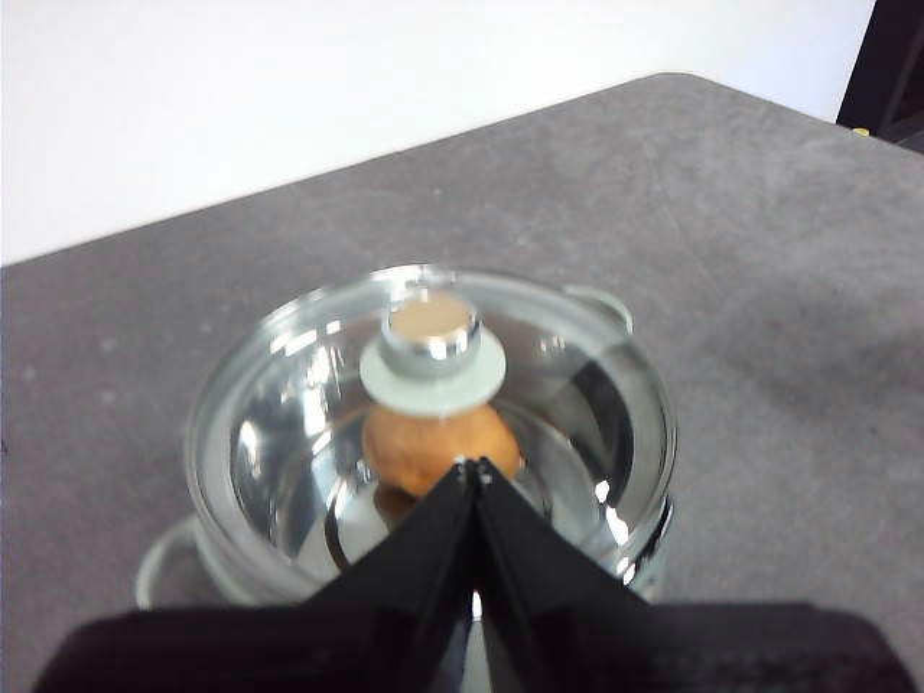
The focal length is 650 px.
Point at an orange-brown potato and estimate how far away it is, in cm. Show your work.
Position in the image: (409, 451)
Opposite edges: (364, 451), (519, 449)
Size in the image = √((519 − 364)² + (451 − 449)²) = 155 px
Actual size ≈ 9.0 cm
Depth = focal length × actual size / size in the image = 650 × 9.0 / 155 = 37.7 cm
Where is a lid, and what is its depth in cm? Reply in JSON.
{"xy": [422, 340], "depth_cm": 28.9}
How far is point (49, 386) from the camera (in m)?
0.552
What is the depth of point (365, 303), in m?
0.403
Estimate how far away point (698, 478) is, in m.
0.469
